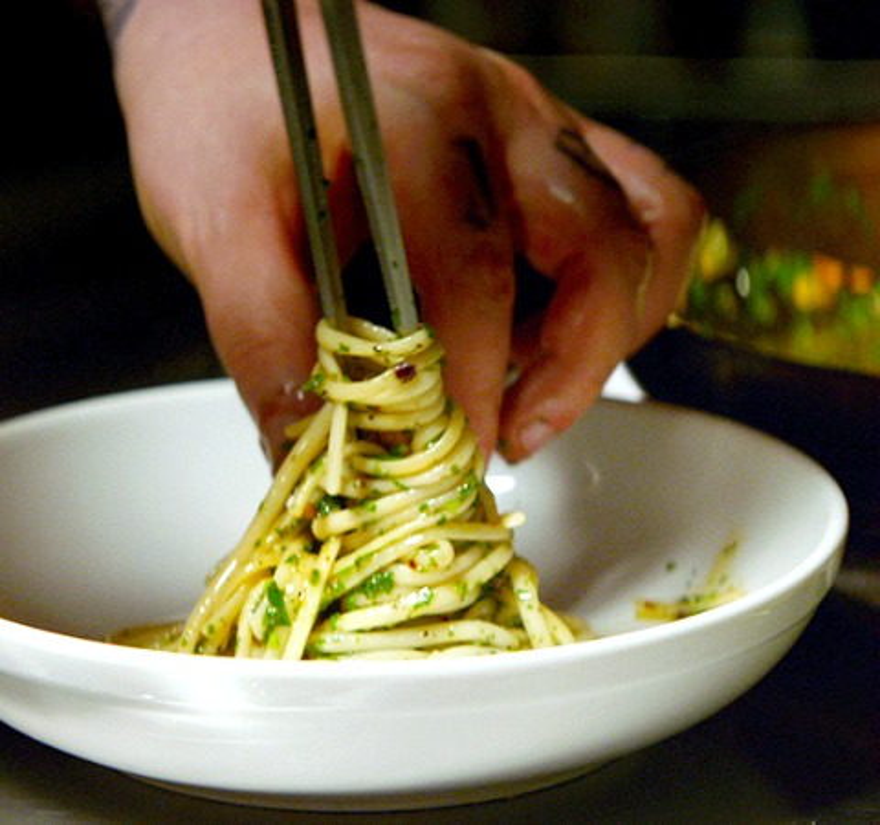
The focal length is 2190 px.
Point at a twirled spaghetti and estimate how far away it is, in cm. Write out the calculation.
Position in the image: (376, 528)
Opposite edges: (336, 657), (431, 334)
Apparent size = sqrt((431 - 336)^2 + (657 - 334)^2) = 337 px
Real size: about 7.9 cm
Distance from the camera = focal length * real size / apparent size = 2190 * 7.9 / 337 = 51.3 cm
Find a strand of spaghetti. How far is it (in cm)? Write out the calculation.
Position in the image: (263, 516)
Opposite edges: (186, 638), (330, 409)
Apparent size = sqrt((330 - 186)^2 + (638 - 409)^2) = 271 px
Real size: about 6.5 cm
Distance from the camera = focal length * real size / apparent size = 2190 * 6.5 / 271 = 52.5 cm
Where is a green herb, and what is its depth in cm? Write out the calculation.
Position in the image: (274, 609)
Opposite edges: (274, 582), (274, 627)
Apparent size = 627 - 582 = 45 px
Real size: about 1.1 cm
Distance from the camera = focal length * real size / apparent size = 2190 * 1.1 / 45 = 53.5 cm
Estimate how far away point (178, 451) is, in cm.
64.4
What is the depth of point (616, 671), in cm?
43.6
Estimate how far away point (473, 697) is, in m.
0.426
